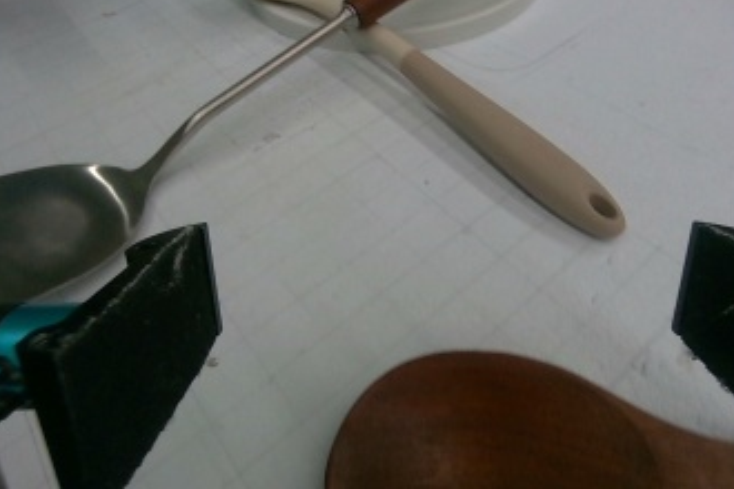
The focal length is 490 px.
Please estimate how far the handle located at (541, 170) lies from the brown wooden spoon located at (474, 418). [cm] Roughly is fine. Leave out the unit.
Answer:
10
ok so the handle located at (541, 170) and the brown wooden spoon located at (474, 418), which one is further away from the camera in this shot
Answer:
handle
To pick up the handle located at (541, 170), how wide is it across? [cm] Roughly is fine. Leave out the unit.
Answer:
2
